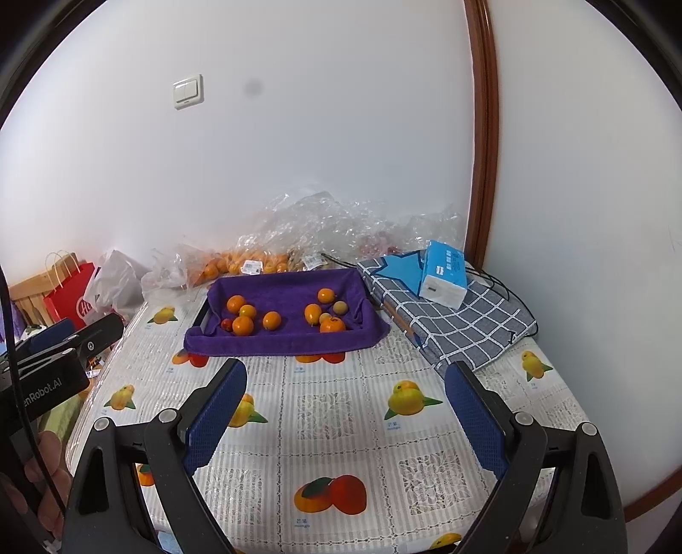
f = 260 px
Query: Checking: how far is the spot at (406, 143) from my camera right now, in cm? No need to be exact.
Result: Along the camera's viewing axis, the spot at (406, 143) is 61 centimeters out.
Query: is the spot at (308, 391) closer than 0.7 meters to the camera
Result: Yes.
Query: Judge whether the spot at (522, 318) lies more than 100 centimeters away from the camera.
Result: No.
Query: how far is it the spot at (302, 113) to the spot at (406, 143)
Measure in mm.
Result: The Euclidean distance from the spot at (302, 113) to the spot at (406, 143) measures 280 millimeters.
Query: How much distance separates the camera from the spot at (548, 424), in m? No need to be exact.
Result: The spot at (548, 424) has a depth from the camera of 0.27 meters.
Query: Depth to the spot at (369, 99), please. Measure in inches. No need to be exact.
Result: Looking through the camera, the spot at (369, 99) is about 21 inches away.
